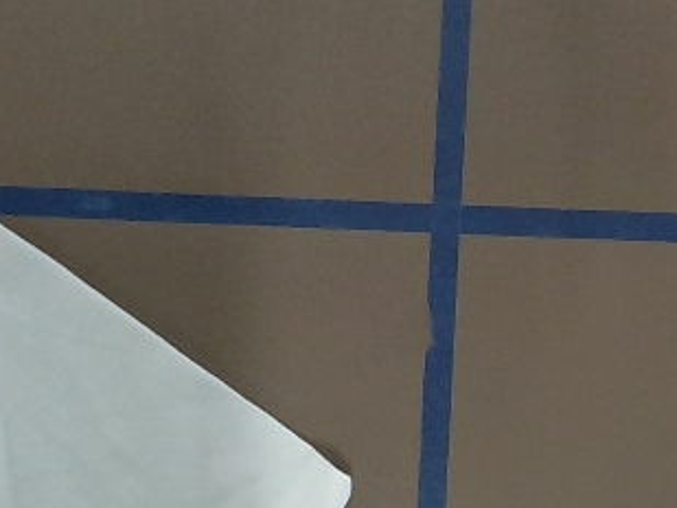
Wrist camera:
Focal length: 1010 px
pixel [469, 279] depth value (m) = 0.347
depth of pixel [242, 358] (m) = 0.350
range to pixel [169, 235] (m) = 0.352
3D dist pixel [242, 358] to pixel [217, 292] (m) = 0.024
